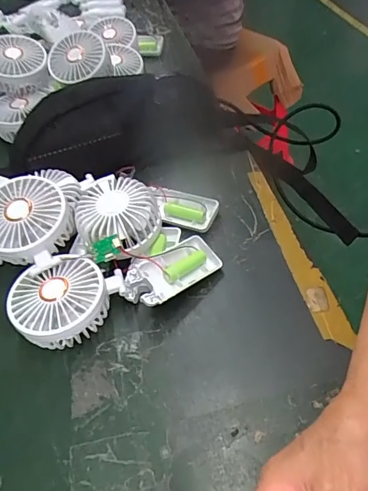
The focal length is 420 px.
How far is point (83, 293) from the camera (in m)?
0.39
